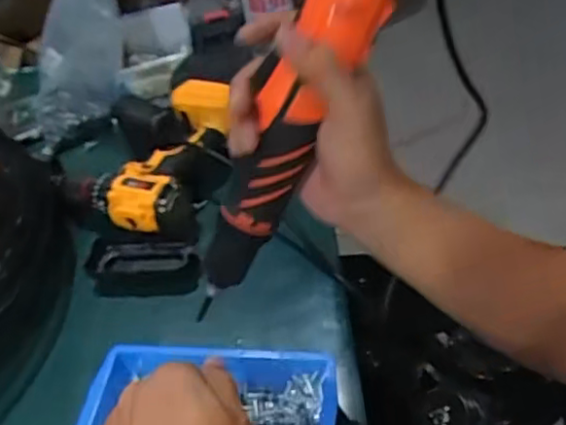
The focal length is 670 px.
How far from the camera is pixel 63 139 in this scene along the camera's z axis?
0.926 m

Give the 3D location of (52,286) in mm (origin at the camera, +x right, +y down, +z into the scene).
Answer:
(-259, 83, 750)

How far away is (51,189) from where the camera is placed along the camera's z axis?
0.790 m

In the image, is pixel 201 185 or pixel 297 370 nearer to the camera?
pixel 297 370

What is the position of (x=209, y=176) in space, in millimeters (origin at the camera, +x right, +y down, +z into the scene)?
(-83, -40, 753)

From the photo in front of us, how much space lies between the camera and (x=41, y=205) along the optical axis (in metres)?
0.769

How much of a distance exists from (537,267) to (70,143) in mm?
674

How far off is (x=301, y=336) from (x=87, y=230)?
29.8cm

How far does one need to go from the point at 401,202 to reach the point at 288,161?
73 millimetres

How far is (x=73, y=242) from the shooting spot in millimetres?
774

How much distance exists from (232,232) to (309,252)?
248 millimetres

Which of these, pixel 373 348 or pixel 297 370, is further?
pixel 373 348

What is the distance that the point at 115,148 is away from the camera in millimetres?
886

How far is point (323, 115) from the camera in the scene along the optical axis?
390mm

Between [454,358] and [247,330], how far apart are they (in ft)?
1.824

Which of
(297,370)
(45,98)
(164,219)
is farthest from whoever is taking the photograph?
(45,98)

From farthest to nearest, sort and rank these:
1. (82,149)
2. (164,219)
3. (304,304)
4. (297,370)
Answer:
(82,149) > (164,219) > (304,304) > (297,370)

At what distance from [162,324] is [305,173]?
0.326 metres

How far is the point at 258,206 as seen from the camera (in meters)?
0.429

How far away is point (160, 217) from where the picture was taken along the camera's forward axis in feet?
2.314

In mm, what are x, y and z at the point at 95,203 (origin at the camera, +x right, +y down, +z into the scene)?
(-210, -10, 752)

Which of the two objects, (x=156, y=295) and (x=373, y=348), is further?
(x=373, y=348)

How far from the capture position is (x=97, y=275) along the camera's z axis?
0.713m
